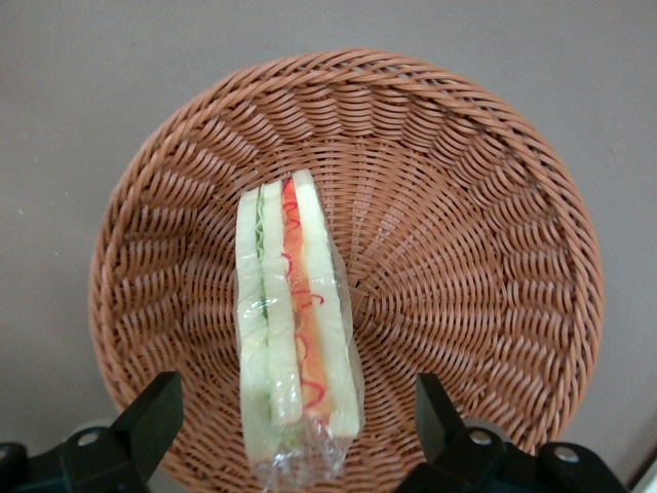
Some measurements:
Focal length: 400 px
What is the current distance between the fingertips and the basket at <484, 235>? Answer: Roughly 159 millimeters
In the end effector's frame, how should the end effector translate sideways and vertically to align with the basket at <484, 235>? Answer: 112 millimeters to the right, 46 millimeters up
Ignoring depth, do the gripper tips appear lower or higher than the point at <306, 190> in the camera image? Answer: Lower
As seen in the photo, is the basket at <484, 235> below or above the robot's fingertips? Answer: Above
